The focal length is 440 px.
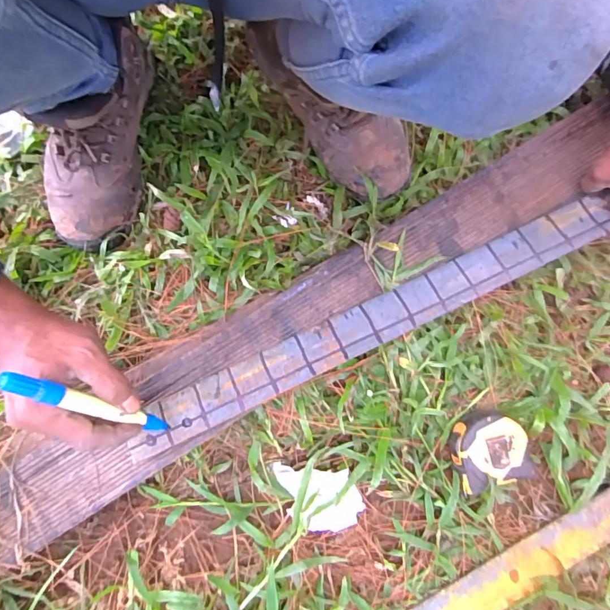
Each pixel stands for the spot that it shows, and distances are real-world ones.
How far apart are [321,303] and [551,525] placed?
13.64 inches

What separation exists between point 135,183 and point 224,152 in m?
0.11

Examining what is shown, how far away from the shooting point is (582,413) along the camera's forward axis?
0.50 meters

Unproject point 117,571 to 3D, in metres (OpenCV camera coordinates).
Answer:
(-0.201, 0.286, 0.472)

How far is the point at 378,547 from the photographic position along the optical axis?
18.90 inches

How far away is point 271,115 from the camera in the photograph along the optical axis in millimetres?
588

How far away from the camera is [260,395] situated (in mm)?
460

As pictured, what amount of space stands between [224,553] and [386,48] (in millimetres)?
497

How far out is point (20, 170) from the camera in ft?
1.81

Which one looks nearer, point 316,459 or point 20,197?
point 316,459

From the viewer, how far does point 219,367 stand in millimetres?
475

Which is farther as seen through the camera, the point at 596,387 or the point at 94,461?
the point at 596,387

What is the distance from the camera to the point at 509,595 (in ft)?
1.54

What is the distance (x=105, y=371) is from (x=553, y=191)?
1.725ft

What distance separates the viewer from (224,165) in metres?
0.54

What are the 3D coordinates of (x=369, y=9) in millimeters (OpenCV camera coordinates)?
(31, -140, 212)

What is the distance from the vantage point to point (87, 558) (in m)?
0.48

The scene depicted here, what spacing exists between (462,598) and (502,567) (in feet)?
0.18

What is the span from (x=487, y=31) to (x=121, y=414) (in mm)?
366

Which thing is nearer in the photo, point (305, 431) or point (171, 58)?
point (305, 431)

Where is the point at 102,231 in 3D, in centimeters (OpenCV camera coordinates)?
(-23.4, -8.5, 51.4)

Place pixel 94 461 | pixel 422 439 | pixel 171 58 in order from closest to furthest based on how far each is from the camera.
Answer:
pixel 94 461, pixel 422 439, pixel 171 58

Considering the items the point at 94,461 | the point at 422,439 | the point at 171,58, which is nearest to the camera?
the point at 94,461
